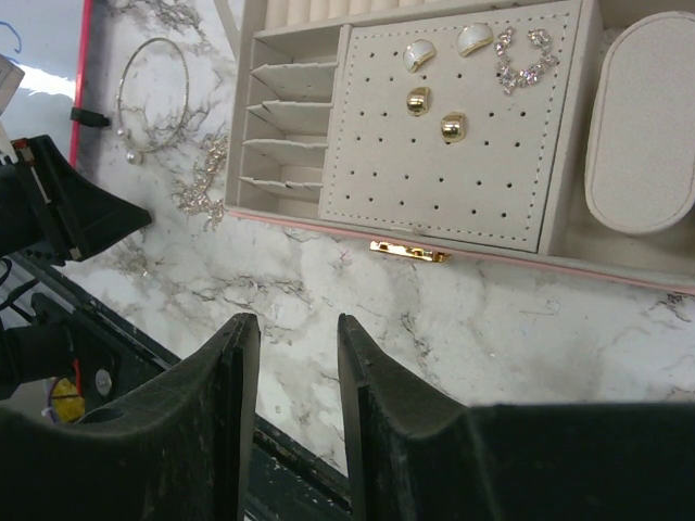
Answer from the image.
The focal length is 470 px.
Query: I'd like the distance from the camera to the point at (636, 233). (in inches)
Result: Roughly 6.5 in
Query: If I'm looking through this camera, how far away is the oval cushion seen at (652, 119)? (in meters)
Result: Roughly 0.161 m
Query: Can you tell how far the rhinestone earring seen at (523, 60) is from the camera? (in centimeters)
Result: Roughly 19.1 cm
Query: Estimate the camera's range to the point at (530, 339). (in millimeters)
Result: Roughly 265 mm
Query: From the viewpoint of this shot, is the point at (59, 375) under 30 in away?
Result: Yes
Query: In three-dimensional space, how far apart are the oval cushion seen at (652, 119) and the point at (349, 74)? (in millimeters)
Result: Roughly 130 mm
